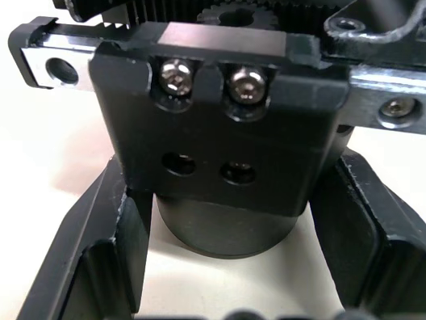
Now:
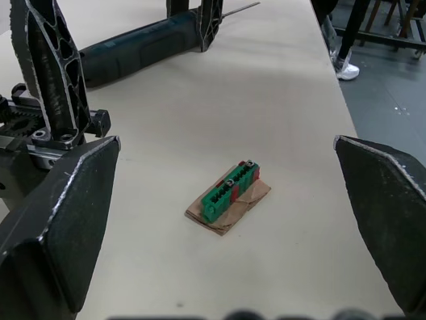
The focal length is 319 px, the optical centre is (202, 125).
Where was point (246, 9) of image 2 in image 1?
out of view
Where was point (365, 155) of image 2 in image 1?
on the gripper
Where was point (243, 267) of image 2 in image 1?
out of view
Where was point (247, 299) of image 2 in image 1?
out of view
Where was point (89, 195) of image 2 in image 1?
on the gripper
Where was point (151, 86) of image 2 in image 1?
hidden
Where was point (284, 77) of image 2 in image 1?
out of view
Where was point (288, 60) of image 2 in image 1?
out of view
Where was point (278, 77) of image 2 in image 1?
out of view
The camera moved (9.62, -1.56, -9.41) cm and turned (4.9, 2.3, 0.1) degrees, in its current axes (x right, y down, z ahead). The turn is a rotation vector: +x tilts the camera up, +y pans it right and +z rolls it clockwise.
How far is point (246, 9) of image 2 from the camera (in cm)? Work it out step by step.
In image 1: out of view, so can't triangulate
Depth ≈ 45.6 cm
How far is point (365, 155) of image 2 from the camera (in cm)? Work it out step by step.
In image 1: it moves with the camera, so can't triangulate
Depth ≈ 8.3 cm
